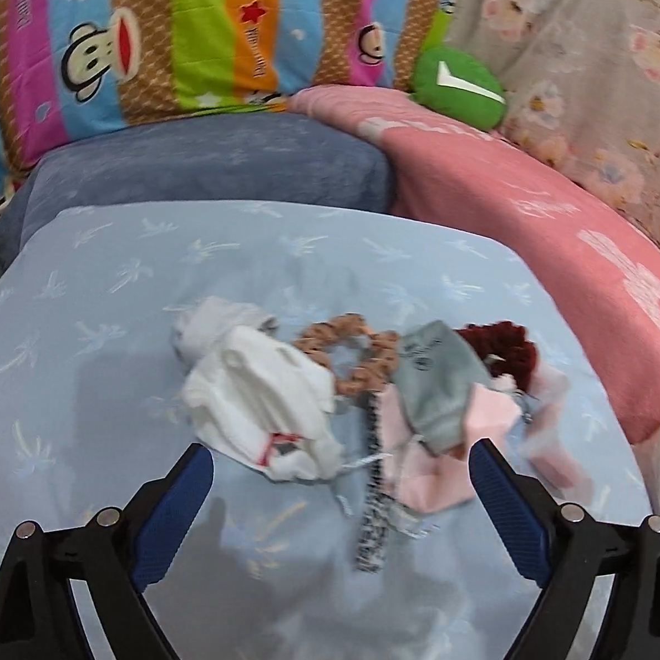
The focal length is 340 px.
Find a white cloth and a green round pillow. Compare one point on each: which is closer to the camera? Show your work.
White cloth: at (258, 400), depth ≈ 17.0 cm
Green round pillow: at (452, 82), depth ≈ 84.5 cm
Depths: 17.0 < 84.5
Closer: white cloth
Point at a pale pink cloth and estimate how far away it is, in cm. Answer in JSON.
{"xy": [597, 287], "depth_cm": 37.9}
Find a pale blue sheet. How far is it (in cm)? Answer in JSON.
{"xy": [55, 412], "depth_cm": 17.0}
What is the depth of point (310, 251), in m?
0.323
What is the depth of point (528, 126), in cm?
85.3
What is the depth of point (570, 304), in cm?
41.9
